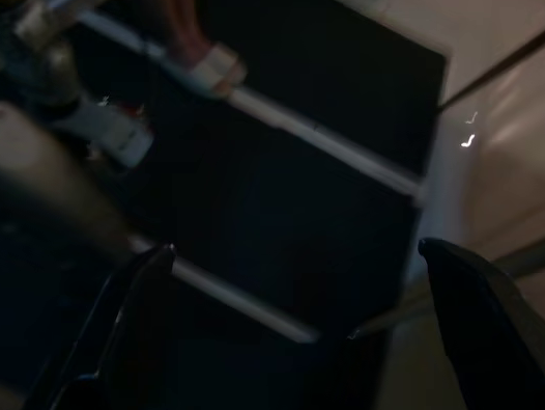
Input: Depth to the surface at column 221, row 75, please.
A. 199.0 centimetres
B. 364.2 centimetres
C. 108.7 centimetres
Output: C
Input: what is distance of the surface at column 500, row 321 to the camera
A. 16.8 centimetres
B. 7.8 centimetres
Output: B
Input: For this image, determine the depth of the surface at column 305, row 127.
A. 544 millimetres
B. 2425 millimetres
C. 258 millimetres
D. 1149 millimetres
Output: D
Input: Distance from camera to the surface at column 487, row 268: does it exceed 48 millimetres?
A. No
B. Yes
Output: B
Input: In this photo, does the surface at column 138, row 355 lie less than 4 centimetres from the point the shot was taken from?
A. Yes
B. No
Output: B
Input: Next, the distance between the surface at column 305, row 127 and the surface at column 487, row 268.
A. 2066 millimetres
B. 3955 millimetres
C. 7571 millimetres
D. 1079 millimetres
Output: D
